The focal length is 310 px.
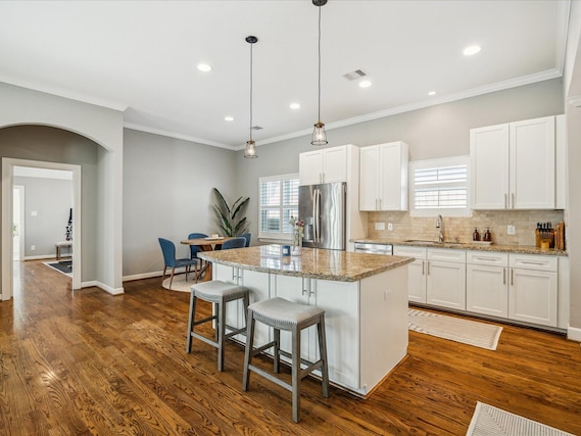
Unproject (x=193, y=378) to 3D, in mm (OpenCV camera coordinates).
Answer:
(-776, 1278, 2452)

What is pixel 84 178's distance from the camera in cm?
530

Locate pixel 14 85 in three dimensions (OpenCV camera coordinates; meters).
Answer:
(-3.55, -1.71, 3.89)

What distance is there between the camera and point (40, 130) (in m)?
4.89

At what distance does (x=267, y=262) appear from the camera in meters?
2.54

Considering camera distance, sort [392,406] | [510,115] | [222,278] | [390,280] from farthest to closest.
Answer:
[510,115], [222,278], [390,280], [392,406]

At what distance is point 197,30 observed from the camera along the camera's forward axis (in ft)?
9.56

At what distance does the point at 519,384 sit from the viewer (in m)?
2.42

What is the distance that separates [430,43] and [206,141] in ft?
16.9

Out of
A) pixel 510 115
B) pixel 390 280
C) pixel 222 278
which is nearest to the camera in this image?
pixel 390 280

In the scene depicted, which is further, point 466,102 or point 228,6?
point 466,102

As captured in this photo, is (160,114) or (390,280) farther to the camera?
(160,114)

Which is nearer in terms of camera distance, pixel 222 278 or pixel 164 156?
pixel 222 278

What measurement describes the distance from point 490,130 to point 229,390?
4.14 m

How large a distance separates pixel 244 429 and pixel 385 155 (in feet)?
13.4

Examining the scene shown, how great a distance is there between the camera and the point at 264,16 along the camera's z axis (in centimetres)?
273

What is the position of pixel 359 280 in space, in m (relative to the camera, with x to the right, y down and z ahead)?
(0.47, 0.42, 2.14)

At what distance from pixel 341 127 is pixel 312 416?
189 inches

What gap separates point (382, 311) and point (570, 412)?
1281 mm

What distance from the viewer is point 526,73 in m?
3.83

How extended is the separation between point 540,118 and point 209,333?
442 cm

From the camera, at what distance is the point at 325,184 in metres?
5.17

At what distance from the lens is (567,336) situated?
3303 mm
